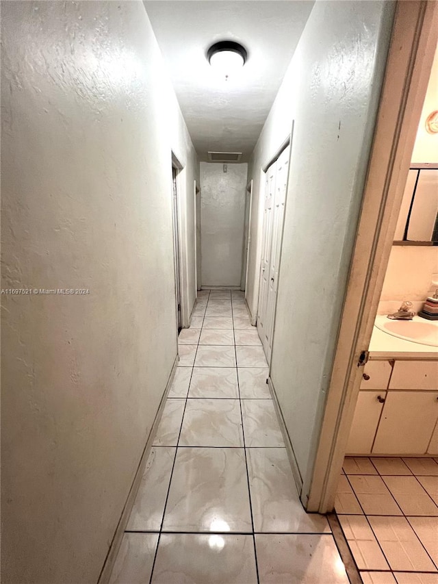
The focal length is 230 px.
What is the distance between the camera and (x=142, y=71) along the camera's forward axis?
1.20 metres

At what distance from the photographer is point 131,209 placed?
1.12 metres

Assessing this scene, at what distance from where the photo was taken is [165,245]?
179 centimetres

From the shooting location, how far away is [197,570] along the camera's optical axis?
3.22ft

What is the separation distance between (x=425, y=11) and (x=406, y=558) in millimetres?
2002

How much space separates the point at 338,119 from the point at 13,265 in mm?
1202

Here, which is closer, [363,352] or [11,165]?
[11,165]

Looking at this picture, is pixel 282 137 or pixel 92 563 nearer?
pixel 92 563

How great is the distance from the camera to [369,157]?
2.44ft

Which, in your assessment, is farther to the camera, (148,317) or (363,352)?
(148,317)

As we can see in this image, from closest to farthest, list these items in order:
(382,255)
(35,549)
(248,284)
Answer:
(35,549), (382,255), (248,284)

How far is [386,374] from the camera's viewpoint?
4.16 ft

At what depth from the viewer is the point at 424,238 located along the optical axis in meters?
1.51

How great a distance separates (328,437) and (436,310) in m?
1.21

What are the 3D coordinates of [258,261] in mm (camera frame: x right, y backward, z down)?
(525, -3094, -402)

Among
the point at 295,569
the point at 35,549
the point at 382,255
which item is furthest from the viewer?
the point at 295,569

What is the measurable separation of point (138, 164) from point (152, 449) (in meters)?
1.71

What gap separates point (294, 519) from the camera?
1.16m

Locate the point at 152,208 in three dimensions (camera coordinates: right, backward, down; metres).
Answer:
(-0.41, -1.45, -0.52)

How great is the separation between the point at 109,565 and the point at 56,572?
45cm

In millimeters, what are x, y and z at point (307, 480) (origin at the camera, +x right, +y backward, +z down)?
(447, -1170, 953)

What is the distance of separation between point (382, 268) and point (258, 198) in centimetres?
254

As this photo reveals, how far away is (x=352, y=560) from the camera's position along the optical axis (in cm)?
102
